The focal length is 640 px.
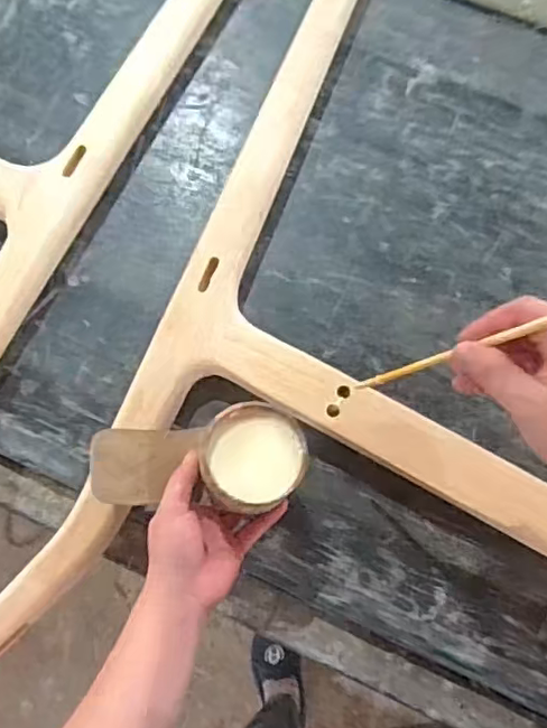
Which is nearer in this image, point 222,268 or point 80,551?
point 80,551

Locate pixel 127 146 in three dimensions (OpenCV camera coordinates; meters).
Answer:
(-0.144, -0.201, 0.671)

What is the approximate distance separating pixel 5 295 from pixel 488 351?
1.441 ft

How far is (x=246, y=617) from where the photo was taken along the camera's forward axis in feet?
1.818

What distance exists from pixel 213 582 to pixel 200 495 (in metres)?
0.075

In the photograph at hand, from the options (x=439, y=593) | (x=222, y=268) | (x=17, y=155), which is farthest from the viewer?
(x=17, y=155)

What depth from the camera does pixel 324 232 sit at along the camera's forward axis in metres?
0.640

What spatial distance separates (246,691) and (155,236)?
2.902 feet

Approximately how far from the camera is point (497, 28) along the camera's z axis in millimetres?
694

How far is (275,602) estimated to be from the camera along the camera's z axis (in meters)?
0.554

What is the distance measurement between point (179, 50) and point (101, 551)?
1.608 feet

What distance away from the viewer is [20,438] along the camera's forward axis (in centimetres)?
59.4

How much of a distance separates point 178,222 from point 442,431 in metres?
0.323

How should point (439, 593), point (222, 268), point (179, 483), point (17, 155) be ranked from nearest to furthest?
1. point (179, 483)
2. point (439, 593)
3. point (222, 268)
4. point (17, 155)

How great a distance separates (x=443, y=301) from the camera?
0.615 meters

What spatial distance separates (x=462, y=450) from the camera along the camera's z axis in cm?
54.8

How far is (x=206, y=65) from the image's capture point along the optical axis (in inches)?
27.56

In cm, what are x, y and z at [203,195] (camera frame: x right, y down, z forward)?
(-7.0, -15.3, 66.6)

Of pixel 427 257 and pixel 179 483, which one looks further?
pixel 427 257

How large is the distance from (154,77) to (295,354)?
31.6cm

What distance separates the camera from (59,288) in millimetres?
638

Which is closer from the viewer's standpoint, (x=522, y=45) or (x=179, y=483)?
(x=179, y=483)

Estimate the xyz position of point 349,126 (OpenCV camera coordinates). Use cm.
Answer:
(7.0, -21.4, 67.0)
